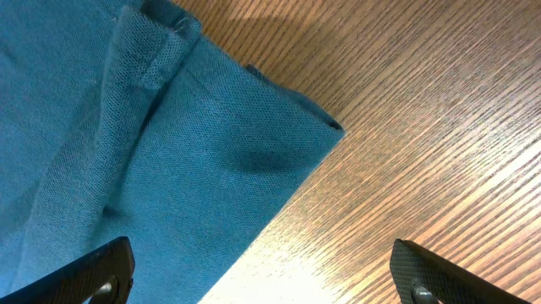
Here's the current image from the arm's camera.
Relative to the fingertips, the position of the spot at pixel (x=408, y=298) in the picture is lower.
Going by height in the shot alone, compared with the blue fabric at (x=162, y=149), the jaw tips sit lower.
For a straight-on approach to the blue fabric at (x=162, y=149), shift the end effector 5.7 centimetres left and 1.1 centimetres up.
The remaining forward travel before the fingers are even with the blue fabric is 6.2 centimetres.
